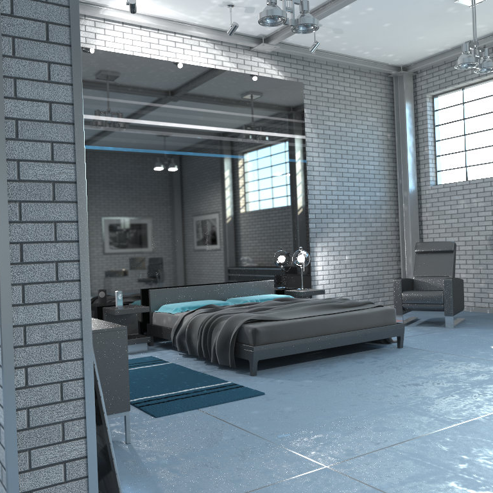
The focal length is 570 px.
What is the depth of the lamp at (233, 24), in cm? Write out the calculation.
Edge pixels: (232, 3), (232, 35)
True size ≈ 38.1 cm
Apparent size = 35 - 3 = 32 px
Distance = focal length * true size / apparent size = 570 * 38.1 / 32 = 678.7 cm
